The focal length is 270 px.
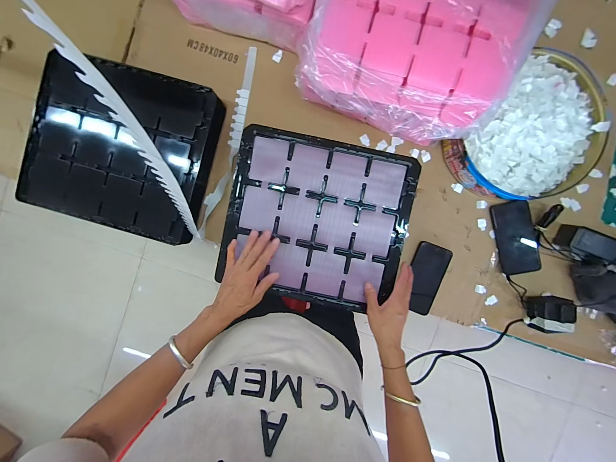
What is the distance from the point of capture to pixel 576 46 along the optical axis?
2.037ft

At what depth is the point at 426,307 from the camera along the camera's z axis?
2.096 ft

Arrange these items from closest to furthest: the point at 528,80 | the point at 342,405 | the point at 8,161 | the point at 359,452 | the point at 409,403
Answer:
the point at 359,452 → the point at 342,405 → the point at 409,403 → the point at 528,80 → the point at 8,161

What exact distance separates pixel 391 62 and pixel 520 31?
0.21 metres

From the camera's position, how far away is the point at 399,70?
0.45 metres

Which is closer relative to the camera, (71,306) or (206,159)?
(206,159)

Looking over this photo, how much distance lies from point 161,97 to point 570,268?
100.1 centimetres

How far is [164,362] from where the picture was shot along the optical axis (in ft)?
1.39

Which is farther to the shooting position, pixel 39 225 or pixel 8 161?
pixel 39 225

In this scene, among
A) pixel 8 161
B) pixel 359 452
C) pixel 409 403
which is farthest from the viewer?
pixel 8 161

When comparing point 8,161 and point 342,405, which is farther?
point 8,161

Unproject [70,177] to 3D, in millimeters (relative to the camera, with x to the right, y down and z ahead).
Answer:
(-517, -115, 586)

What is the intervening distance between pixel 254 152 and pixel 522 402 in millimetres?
1860

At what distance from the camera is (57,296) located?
5.259 ft

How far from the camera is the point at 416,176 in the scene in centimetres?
55.2

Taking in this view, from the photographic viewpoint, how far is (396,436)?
429 millimetres

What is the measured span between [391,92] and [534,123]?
345mm

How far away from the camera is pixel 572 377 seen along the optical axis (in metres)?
1.34

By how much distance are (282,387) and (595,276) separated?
707mm

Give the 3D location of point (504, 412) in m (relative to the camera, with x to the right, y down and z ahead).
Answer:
(1.076, 0.995, 1.477)

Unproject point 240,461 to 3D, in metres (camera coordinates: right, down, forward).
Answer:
(-0.055, 0.187, 0.218)

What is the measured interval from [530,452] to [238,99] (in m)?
2.17

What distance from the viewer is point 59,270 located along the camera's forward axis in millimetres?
1574
